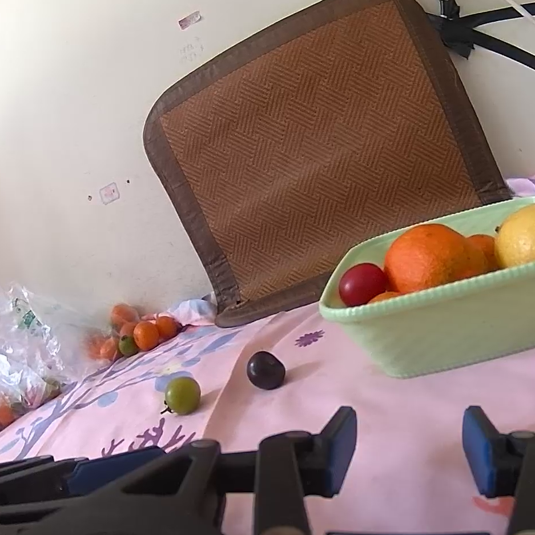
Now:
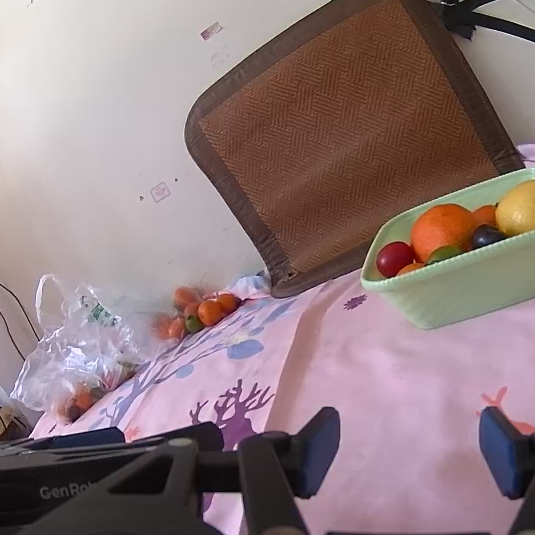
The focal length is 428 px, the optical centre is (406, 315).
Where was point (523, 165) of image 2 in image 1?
[511, 200]
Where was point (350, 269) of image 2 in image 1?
[306, 302]
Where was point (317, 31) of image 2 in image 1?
[301, 31]
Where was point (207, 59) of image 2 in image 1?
[177, 50]
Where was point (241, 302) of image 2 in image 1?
[182, 327]
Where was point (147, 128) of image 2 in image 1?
[105, 120]
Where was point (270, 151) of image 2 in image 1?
[231, 159]
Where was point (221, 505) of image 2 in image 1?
out of view
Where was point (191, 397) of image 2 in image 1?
[107, 432]
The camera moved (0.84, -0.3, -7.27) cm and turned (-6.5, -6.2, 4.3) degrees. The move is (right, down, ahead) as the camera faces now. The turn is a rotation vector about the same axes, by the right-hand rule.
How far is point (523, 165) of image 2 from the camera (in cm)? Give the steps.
Same point in image 1: (511, 200)
Lens distortion: too large to triangulate
Depth by eye ~ 51.4 cm
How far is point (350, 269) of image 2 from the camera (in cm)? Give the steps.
Same point in image 1: (306, 302)
Lens distortion: small
Corrected for the turn = (306, 302) rotated by (6.5, 6.2, -4.3) degrees = (351, 260)
Disparity in y = 260 - 269 = -9 px, too small to triangulate
Depth by eye ~ 52.5 cm
